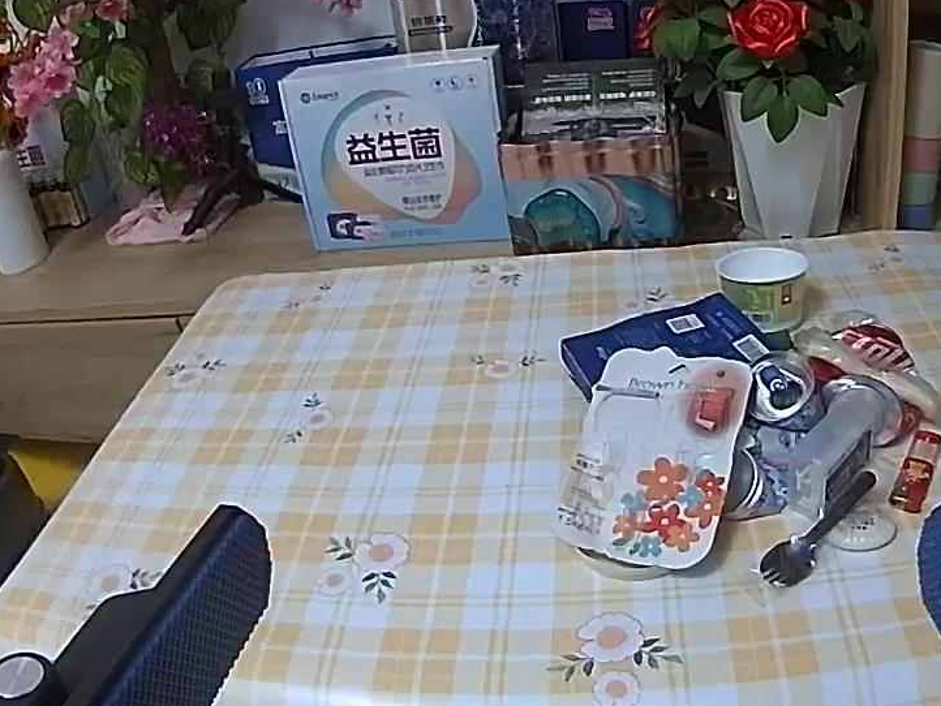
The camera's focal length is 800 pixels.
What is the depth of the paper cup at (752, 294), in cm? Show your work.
Physical span ≈ 7.4 cm
Edges: (722, 292), (804, 299)
Span in the image = sqrt((804 - 722)^2 + (299 - 292)^2) = 82 px
Distance from the camera = focal length * physical span / span in the image = 800 * 7.4 / 82 = 72.2 cm
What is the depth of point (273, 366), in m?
0.736
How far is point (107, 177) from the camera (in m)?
1.232
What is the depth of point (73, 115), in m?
1.060
